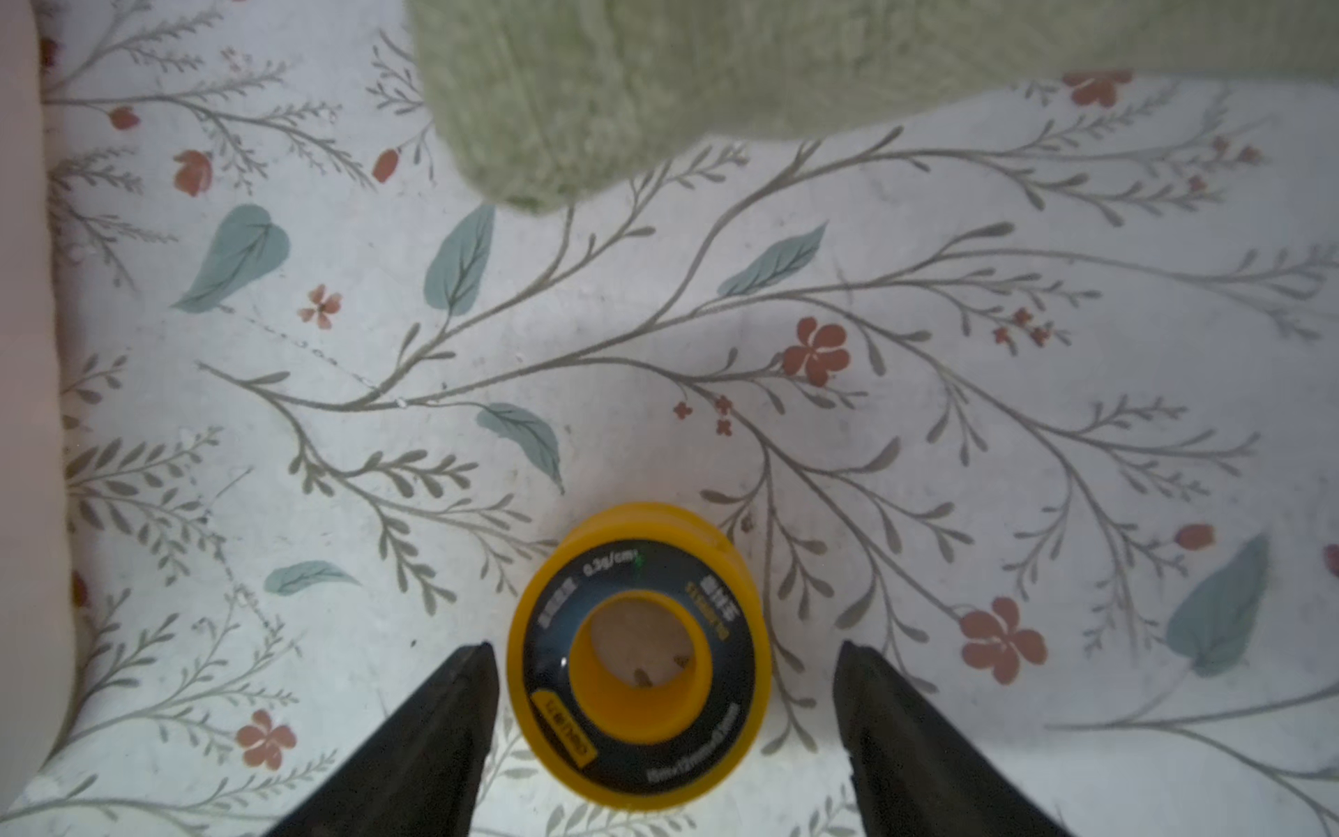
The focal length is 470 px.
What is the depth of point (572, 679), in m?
0.10
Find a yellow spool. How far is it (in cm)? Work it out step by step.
Location: (639, 748)
Edge pixels: (507, 683), (766, 632)
Size in pixels = √((766 − 507)² + (683 − 632)²) = 264 px
Real size ≈ 5.4 cm
Distance from the camera = focal length × real size / size in pixels = 470 × 5.4 / 264 = 9.6 cm
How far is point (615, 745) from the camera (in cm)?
9.6
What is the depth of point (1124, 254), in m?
0.11
